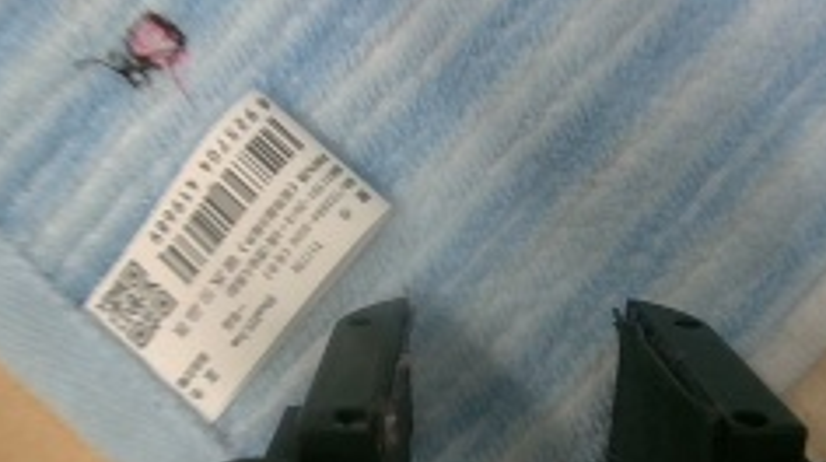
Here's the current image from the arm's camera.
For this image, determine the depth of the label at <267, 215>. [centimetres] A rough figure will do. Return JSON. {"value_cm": 12}
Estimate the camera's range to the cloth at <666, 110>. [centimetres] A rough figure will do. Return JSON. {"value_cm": 12}
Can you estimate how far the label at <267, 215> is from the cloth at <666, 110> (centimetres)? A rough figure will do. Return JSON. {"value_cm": 6}
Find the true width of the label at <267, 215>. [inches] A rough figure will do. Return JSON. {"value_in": 1}
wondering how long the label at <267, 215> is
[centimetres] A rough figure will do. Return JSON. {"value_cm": 4}
